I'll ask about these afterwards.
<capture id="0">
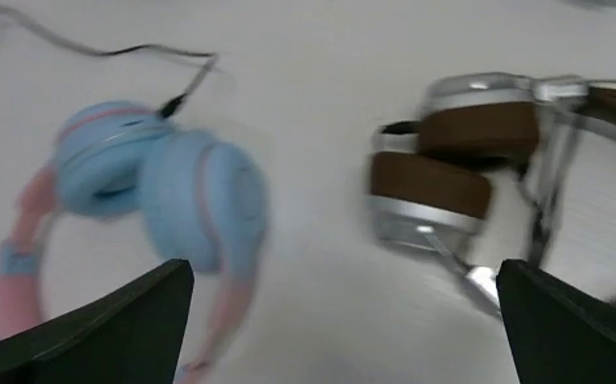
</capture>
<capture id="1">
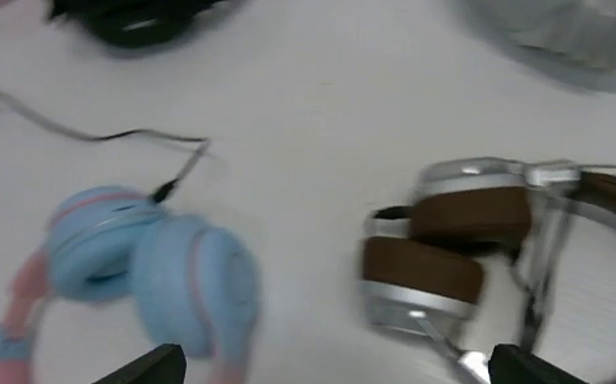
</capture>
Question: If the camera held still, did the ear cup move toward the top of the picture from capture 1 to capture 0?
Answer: yes

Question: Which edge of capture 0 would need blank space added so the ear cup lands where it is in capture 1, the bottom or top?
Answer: top

